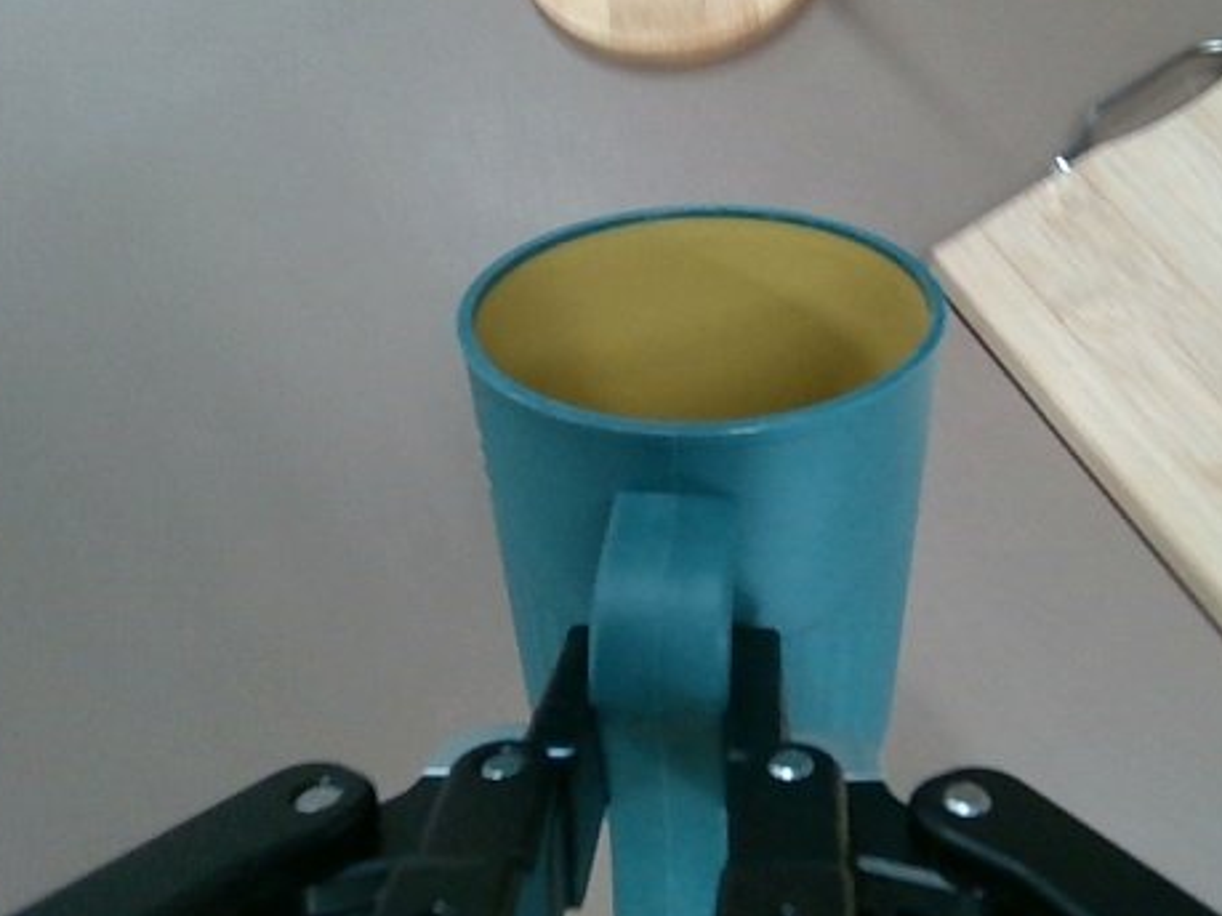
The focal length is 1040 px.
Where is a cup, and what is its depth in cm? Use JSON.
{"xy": [706, 379], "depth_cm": 21.9}
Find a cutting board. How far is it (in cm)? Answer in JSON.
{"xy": [1156, 288], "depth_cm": 36.1}
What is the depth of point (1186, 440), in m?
0.339
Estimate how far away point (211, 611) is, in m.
0.354
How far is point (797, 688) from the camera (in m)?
0.174
